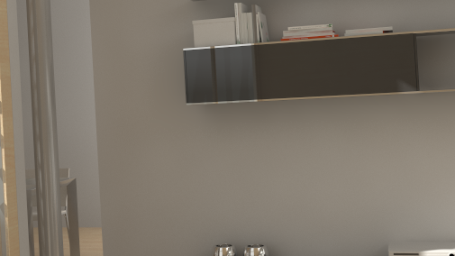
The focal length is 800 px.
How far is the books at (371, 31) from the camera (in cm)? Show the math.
Edge pixels: (344, 33), (393, 29)
Actual size ≈ 25.3 cm
Size in the image = √((393 − 344)² + (33 − 29)²) = 49 px
Depth = focal length × actual size ÷ size in the image = 800 × 25.3 ÷ 49 = 413.1 cm
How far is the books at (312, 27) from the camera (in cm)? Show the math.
Edge pixels: (287, 28), (332, 26)
Actual size ≈ 24.0 cm
Size in the image = √((332 − 287)² + (28 − 26)²) = 45 px
Depth = focal length × actual size ÷ size in the image = 800 × 24.0 ÷ 45 = 426.7 cm
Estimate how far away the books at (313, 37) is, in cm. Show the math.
Edge pixels: (280, 39), (338, 35)
Actual size ≈ 30.9 cm
Size in the image = √((338 − 280)² + (39 − 35)²) = 58 px
Depth = focal length × actual size ÷ size in the image = 800 × 30.9 ÷ 58 = 426.2 cm
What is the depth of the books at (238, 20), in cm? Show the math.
Edge pixels: (238, 2), (238, 43)
Actual size ≈ 22.9 cm
Size in the image = 43 − 2 = 41 px
Depth = focal length × actual size ÷ size in the image = 800 × 22.9 ÷ 41 = 446.8 cm
